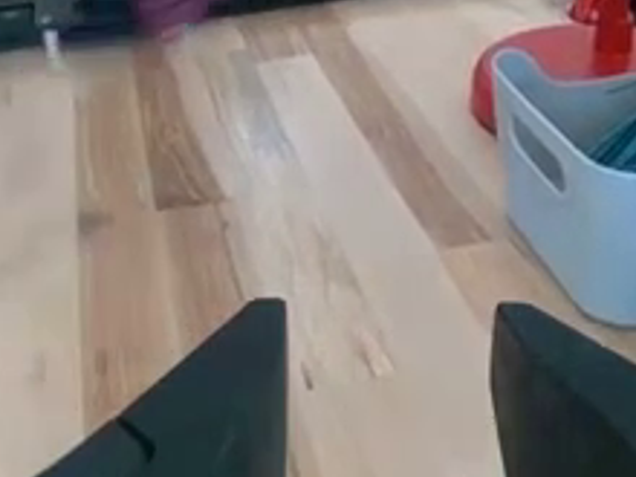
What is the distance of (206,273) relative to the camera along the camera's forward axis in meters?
0.467

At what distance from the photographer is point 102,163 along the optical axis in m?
0.567

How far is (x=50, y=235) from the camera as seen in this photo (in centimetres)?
50.4

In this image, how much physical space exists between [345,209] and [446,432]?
0.168 m

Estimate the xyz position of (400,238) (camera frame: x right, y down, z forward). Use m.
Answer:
(0.041, -0.001, 0.480)

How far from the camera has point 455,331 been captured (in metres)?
0.416

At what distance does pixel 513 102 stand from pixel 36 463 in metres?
0.260

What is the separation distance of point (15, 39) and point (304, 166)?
0.317 metres

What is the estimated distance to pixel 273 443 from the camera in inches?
3.55

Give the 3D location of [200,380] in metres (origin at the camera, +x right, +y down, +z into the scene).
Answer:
(-0.010, 0.012, 0.085)

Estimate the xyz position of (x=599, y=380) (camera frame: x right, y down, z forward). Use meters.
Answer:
(0.025, 0.012, 0.086)

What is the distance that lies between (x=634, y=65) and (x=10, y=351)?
1.299 feet

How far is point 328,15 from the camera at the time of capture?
2.476ft

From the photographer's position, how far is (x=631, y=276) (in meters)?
0.390

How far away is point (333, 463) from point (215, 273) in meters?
0.139

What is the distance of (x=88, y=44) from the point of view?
28.82 inches

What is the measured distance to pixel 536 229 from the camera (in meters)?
0.451
